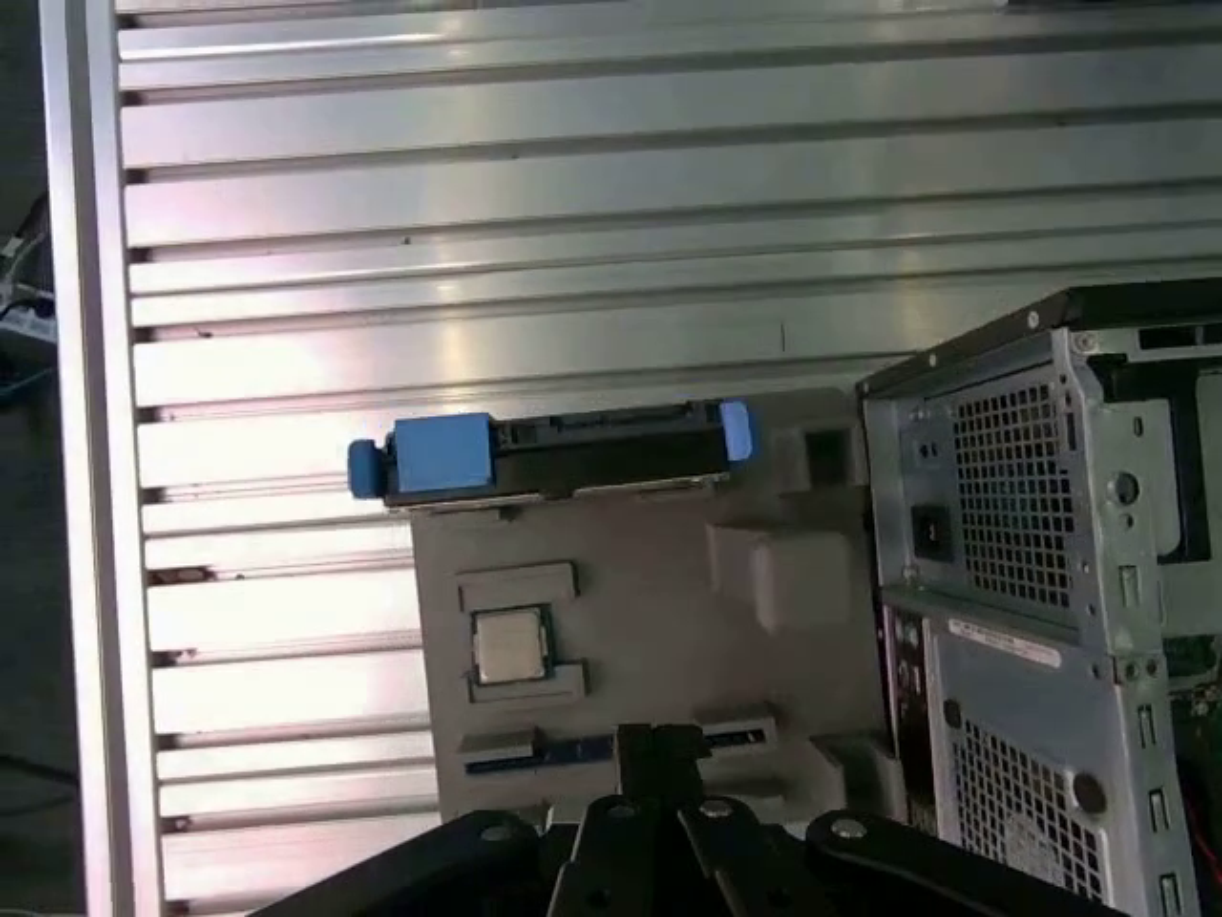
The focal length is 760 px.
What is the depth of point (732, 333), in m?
0.380
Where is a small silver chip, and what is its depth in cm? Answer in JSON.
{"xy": [510, 639], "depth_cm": 35.4}
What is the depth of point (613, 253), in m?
0.381
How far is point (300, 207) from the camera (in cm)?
37.9
